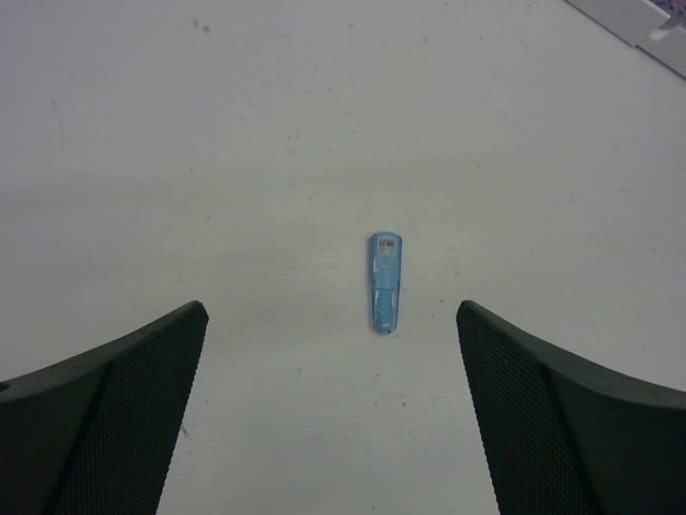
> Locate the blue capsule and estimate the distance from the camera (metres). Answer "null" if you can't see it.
(386, 282), 0.345 metres
